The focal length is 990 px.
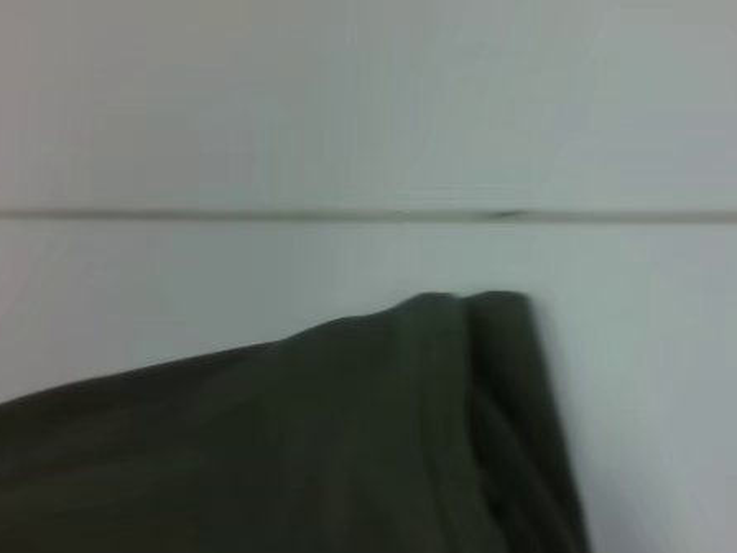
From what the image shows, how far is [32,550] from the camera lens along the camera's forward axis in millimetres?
268

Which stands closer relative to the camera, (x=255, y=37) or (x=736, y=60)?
(x=736, y=60)

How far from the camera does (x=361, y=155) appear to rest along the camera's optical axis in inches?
12.75

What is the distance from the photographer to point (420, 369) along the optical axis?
27.0 cm

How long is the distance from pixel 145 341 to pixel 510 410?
11.0cm

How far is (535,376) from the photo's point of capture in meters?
0.265

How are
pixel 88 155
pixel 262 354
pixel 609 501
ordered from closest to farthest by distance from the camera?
pixel 609 501 < pixel 262 354 < pixel 88 155

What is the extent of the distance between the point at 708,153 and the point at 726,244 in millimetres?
34

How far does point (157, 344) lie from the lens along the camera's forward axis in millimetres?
296

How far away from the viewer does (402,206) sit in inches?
12.17

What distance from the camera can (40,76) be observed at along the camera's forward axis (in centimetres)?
37.4

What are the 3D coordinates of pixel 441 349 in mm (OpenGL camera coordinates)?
(20, -20, -272)

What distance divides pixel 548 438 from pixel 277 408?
75 millimetres

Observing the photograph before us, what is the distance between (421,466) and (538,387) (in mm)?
38

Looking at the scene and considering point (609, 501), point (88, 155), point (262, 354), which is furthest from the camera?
point (88, 155)

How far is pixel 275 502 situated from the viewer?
0.262 m

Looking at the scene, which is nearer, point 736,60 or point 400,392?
point 400,392

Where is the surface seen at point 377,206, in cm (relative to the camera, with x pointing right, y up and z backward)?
(0.3, 2.2, -31.1)

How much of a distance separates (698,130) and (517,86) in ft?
0.197

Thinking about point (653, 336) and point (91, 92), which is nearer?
point (653, 336)

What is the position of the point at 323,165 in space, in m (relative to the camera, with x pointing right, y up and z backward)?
(-0.014, 0.036, -0.324)

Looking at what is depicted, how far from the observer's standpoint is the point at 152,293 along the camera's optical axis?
1.009 feet

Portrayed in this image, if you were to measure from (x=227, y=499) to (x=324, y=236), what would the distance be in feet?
0.285
